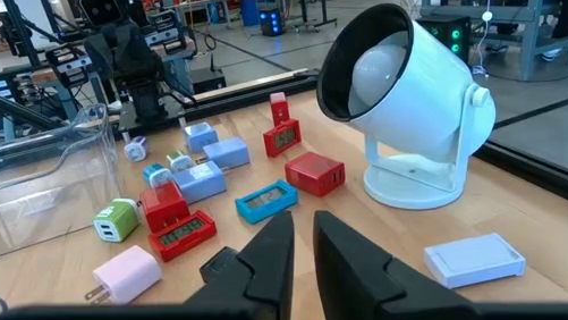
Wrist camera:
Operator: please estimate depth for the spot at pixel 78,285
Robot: Roughly 13.4 in
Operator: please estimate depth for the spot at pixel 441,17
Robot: Roughly 133.2 in
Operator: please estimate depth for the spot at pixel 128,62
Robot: Roughly 20.0 in
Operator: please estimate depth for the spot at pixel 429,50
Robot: Roughly 12.3 in
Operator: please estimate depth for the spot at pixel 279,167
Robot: Roughly 19.6 in
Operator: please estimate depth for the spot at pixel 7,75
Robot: Roughly 70.5 in
